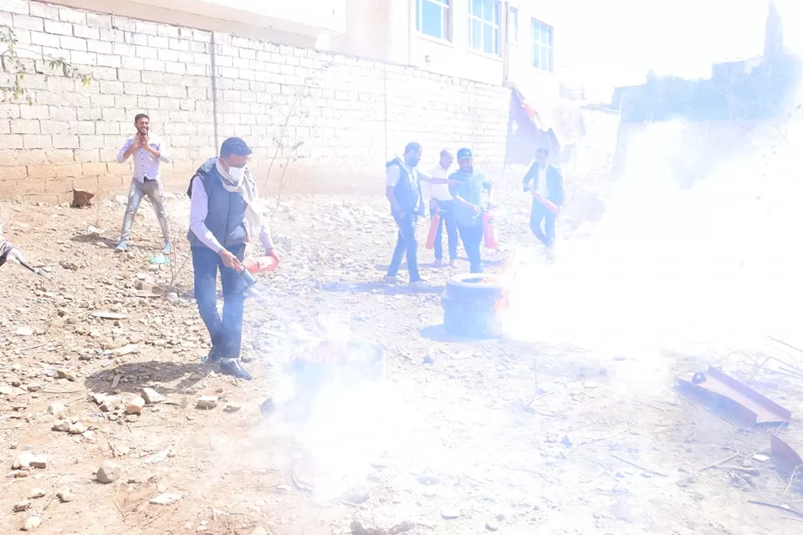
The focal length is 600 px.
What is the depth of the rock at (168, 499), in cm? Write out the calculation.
Edges: (151, 498), (180, 498)
Real span ≈ 14.6 cm
Span in pixels = 180 − 151 = 29 px
Depth = focal length × real span / span in pixels = 600 × 14.6 / 29 = 302.1 cm
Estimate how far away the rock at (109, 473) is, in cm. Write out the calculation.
Edges: (95, 472), (121, 472)
Real span ≈ 13.3 cm
Span in pixels = 121 − 95 = 26 px
Depth = focal length × real span / span in pixels = 600 × 13.3 / 26 = 306.9 cm
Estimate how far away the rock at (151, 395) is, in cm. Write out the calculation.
Edges: (140, 396), (163, 396)
Real span ≈ 15.7 cm
Span in pixels = 163 − 140 = 23 px
Depth = focal length × real span / span in pixels = 600 × 15.7 / 23 = 409.6 cm
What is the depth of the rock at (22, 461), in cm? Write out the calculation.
Edges: (13, 459), (35, 459)
Real span ≈ 11.8 cm
Span in pixels = 35 − 13 = 22 px
Depth = focal length × real span / span in pixels = 600 × 11.8 / 22 = 321.8 cm
